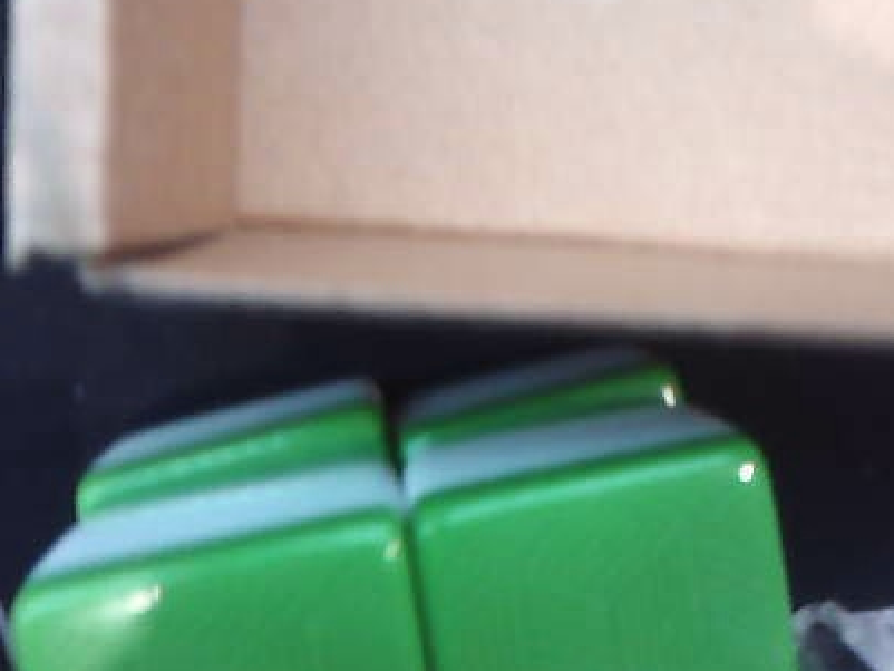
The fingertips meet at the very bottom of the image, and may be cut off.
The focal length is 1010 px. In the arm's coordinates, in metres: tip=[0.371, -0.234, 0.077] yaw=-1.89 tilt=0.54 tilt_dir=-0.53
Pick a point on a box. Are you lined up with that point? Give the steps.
Box: pixel (725, 25)
Going straight down, the gripper lands at: (399, 662)
Offset right in the picture ≈ 0.041 m
Offset up in the picture ≈ 0.069 m
Picture right, in the arm's axes = (cos(yaw), sin(yaw)) = (cos(-1.89), sin(-1.89)) = (-0.314, -0.949)
Picture up, in the arm's axes = (-sin(yaw), cos(yaw)) = (0.949, -0.314)
Move = offset right × picture right + offset up × picture up = 0.041 × (-0.314, -0.949) + 0.069 × (0.949, -0.314) = (0.053, -0.061) m
Goal = tip + move = (0.371, -0.234) + (0.053, -0.061) = (0.424, -0.295) m
Distance to move = √(0.053² + (-0.061)²) = 0.081 m
Lined up (within 0.02 m)? 0.081 ≥ 0.02, so no
